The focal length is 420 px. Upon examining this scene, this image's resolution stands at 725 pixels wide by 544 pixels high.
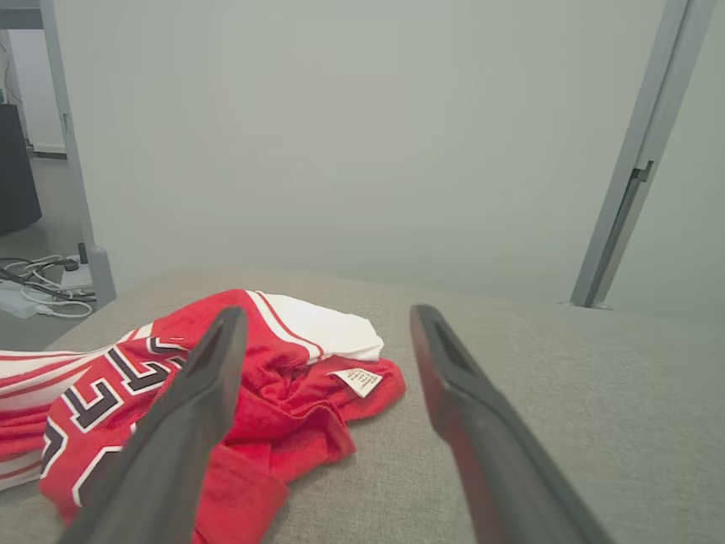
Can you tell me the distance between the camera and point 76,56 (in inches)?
26.98

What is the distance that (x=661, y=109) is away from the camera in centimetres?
66.5

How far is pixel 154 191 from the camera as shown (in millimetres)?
787

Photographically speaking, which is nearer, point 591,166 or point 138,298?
point 138,298

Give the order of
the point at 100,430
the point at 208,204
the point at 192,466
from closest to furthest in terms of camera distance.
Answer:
the point at 192,466 < the point at 100,430 < the point at 208,204

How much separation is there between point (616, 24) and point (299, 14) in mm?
474

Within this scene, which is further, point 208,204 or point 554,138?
point 208,204

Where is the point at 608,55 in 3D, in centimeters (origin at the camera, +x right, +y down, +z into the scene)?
(36.7, -32.4, 63.1)

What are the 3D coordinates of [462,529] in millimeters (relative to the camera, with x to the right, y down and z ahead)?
(52, 137, 228)

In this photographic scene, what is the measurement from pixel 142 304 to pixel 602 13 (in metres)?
0.740

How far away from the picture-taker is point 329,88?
682 millimetres

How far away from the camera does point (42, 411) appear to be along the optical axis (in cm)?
23.3

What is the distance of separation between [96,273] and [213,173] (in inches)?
14.95

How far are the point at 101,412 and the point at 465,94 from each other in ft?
2.145

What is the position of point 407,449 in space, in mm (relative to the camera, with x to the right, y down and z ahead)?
(27, 113, 272)

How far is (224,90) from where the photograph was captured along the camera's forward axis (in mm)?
695

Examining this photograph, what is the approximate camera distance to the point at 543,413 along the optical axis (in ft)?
1.024

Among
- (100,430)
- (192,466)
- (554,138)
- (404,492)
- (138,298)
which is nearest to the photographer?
(192,466)

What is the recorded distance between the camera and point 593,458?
0.910 ft

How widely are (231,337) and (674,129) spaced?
818mm

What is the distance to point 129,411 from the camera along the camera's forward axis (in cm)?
23.0

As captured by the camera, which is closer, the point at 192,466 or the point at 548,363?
the point at 192,466

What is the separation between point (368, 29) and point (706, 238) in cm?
66.9
